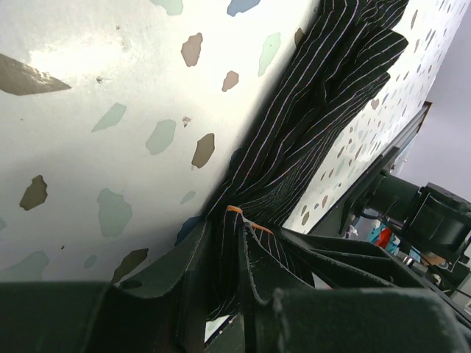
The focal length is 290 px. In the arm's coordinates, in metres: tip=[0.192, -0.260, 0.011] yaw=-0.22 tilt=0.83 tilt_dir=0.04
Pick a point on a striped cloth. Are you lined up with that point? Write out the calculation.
Striped cloth: pixel (335, 73)
Spot straight below the gripper: (224, 226)
Gap right in the picture ≈ 0.079 m
Gap up in the picture ≈ 0.062 m
Picture right, in the arm's axes = (cos(yaw), sin(yaw)) = (cos(-0.22), sin(-0.22)) = (0.976, -0.218)
Picture up, in the arm's axes = (-sin(yaw), cos(yaw)) = (0.218, 0.976)
Move = gap right * picture right + gap up * picture up = 0.079 * (0.976, -0.218) + 0.062 * (0.218, 0.976) = (0.091, 0.043) m
New position = tip + move = (0.192, -0.260) + (0.091, 0.043) = (0.283, -0.217) m
Distance to move = sqrt(0.091^2 + 0.043^2) = 0.101 m
Lined up (within 0.02 m)? 0.101 >= 0.02, so no
